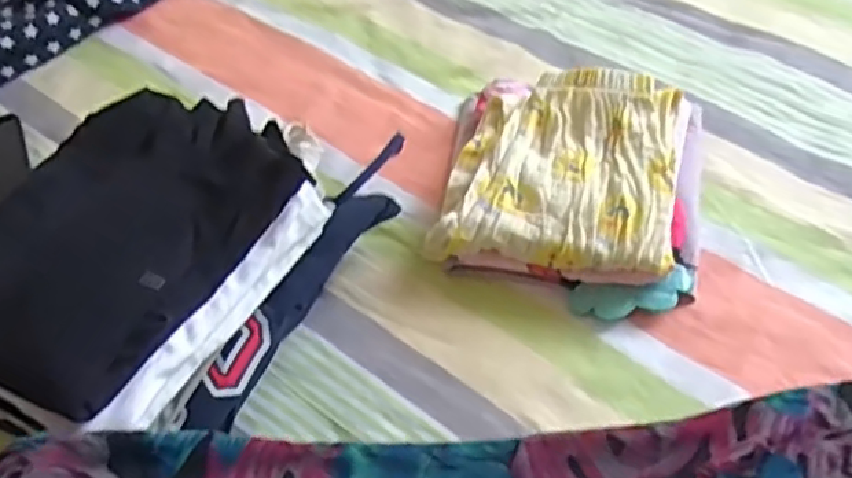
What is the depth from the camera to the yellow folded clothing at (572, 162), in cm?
76.4
